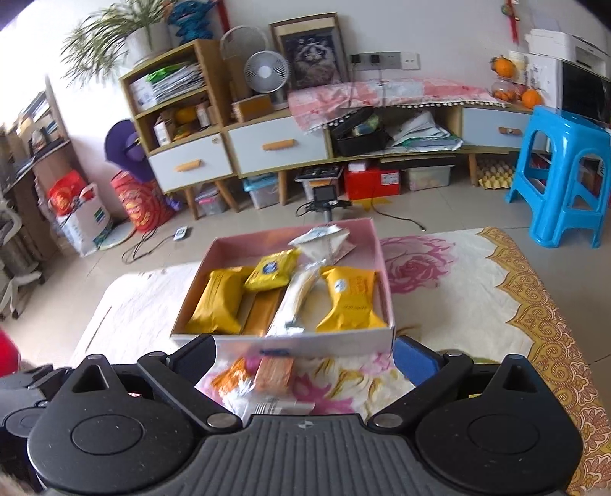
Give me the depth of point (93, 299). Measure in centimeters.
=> 106.7 cm
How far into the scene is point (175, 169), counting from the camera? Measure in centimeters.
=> 108.8 cm
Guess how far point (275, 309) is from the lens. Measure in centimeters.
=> 35.0 cm
